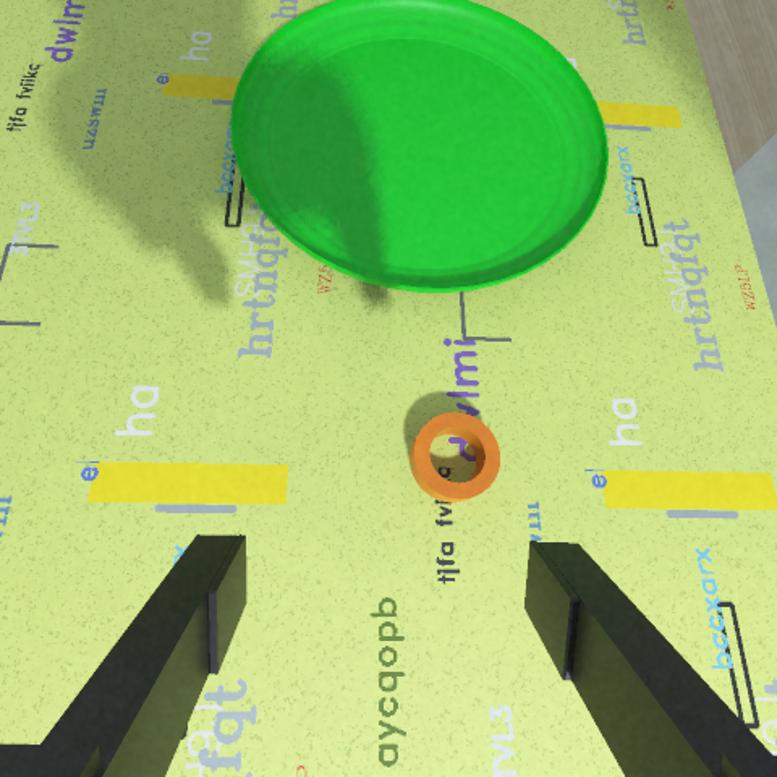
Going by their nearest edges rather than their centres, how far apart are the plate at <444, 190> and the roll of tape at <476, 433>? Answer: 7.9 cm
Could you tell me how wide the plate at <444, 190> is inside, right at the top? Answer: 26.7 cm
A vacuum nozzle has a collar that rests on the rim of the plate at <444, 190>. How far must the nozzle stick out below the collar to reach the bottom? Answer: 1.9 cm
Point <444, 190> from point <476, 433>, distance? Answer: 18.4 cm
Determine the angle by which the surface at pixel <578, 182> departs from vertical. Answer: 66°
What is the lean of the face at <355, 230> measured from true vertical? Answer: 90°
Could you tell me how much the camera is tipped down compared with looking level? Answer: 70°
